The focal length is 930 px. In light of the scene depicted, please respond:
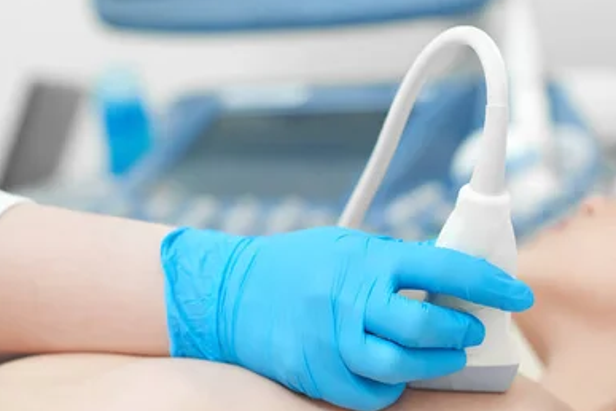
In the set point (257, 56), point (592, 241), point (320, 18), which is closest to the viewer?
point (592, 241)

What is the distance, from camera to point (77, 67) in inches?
71.3

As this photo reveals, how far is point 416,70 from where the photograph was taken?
0.64 metres

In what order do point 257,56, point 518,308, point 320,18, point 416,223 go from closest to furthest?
point 518,308
point 416,223
point 320,18
point 257,56

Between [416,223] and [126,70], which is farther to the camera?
[126,70]

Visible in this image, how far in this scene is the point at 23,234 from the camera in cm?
71

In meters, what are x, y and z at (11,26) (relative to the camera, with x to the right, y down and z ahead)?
(-0.58, -0.35, 1.81)

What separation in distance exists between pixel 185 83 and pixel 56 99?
296mm

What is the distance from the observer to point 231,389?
2.13 feet

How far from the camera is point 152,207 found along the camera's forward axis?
3.84ft

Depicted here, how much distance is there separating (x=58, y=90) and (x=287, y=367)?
3.44ft

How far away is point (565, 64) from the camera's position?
1.57 meters

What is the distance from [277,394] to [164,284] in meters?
0.12

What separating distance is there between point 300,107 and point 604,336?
0.67 metres

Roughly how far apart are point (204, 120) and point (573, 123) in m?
0.54

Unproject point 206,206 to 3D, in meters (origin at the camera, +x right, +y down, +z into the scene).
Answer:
(-0.13, 0.00, 1.16)

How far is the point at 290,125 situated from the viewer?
4.60 feet

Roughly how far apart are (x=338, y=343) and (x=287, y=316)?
5cm

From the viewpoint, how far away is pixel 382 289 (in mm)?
597

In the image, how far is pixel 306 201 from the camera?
117cm

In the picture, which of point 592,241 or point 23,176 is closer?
point 592,241

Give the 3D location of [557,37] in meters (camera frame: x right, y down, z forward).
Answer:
(0.41, -0.28, 1.56)
